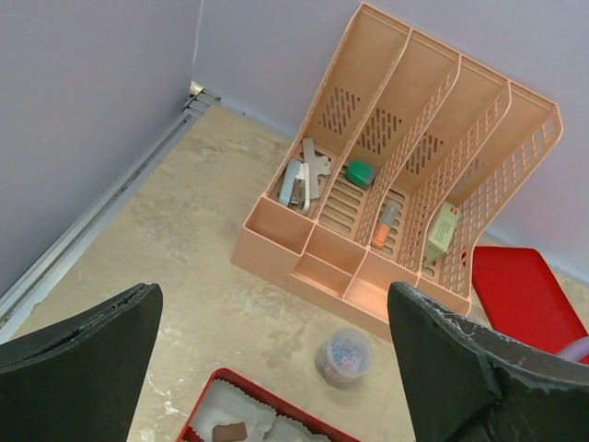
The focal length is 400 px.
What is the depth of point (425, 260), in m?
0.662
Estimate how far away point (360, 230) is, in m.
0.650
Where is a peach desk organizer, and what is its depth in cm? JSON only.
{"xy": [465, 123], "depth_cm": 62.9}
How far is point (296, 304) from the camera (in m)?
0.557
